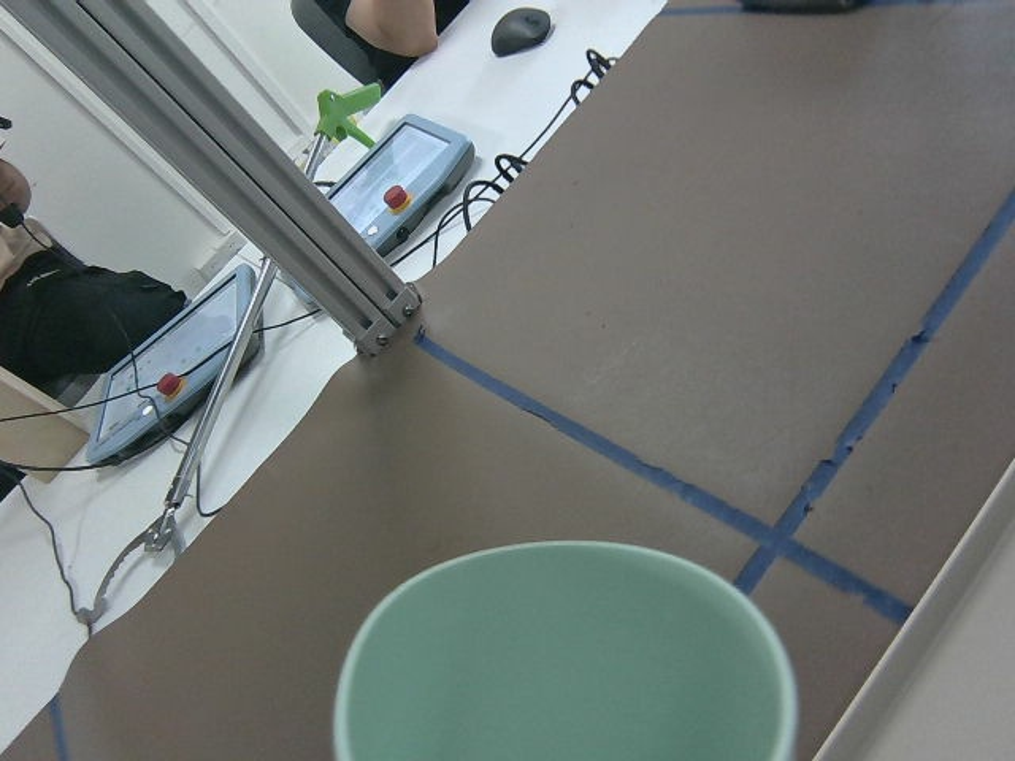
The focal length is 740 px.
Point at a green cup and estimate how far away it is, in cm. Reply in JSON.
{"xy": [463, 630], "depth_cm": 16.7}
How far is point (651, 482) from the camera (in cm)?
41.0
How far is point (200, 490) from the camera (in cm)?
84.5
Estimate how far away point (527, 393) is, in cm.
50.4
